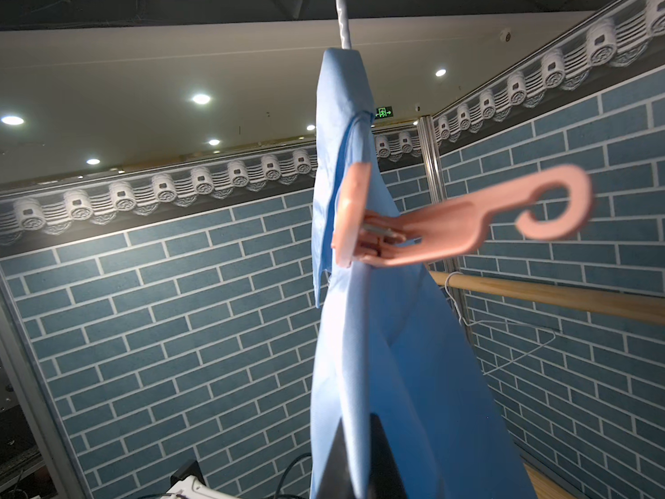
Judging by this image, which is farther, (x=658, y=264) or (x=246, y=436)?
(x=246, y=436)

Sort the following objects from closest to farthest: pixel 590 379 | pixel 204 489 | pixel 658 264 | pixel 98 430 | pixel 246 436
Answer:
pixel 204 489
pixel 658 264
pixel 590 379
pixel 98 430
pixel 246 436

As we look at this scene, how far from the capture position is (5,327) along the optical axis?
2.008 feet

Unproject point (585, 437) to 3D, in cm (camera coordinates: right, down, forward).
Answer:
(58.3, 40.2, 64.7)

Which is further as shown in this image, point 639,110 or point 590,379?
point 590,379

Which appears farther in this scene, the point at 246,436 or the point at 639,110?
the point at 246,436

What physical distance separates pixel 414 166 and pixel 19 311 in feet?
3.112

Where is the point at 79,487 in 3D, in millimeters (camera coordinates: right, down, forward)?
(-527, 464, 664)

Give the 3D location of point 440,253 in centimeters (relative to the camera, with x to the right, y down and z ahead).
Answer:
(3.0, 0.1, 8.3)

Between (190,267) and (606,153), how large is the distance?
32.99 inches

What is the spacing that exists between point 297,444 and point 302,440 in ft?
0.050

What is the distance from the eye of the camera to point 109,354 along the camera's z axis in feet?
2.218

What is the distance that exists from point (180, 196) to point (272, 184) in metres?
0.203

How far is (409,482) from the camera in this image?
0.305 feet

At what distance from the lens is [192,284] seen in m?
0.716

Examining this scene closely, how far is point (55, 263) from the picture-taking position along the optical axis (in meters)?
0.642

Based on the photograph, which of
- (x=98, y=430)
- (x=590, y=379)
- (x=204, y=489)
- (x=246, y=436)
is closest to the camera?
(x=204, y=489)

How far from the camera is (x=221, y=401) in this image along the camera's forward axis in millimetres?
750

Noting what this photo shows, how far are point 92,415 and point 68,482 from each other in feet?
0.416

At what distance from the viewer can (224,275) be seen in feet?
2.414

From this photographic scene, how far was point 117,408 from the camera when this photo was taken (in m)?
0.686

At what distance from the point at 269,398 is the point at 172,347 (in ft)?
0.860

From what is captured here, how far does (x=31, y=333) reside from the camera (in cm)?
63.6
